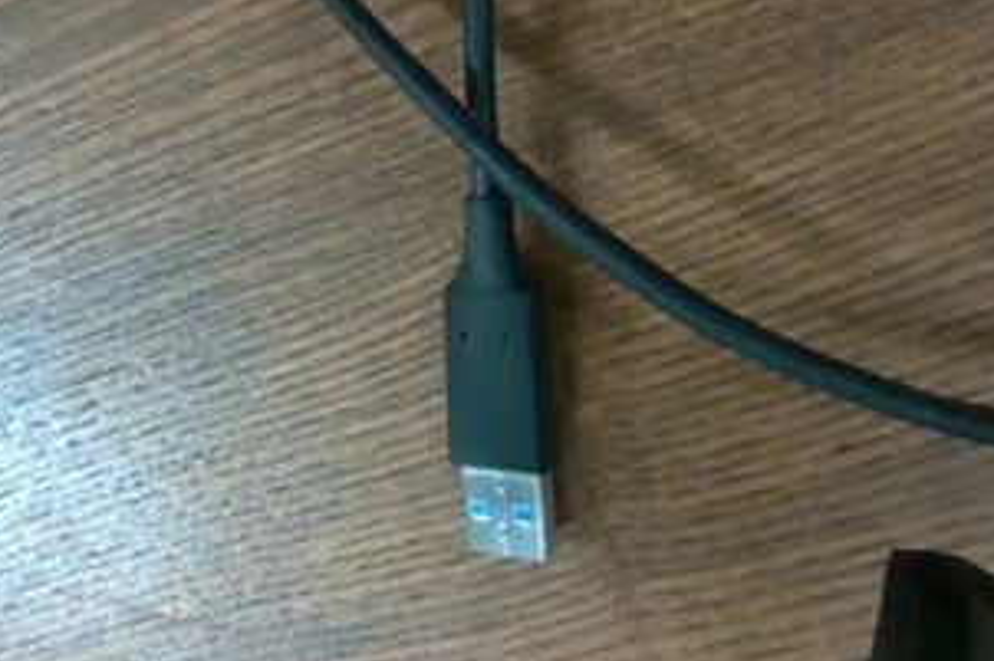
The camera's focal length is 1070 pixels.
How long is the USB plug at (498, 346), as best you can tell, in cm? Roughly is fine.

In the real world, the longest dimension of the USB plug at (498, 346) is about 5 cm.

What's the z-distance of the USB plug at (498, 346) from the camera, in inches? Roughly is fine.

The camera sees the USB plug at (498, 346) at a depth of 6 in.

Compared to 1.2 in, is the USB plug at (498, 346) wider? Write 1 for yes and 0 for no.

0

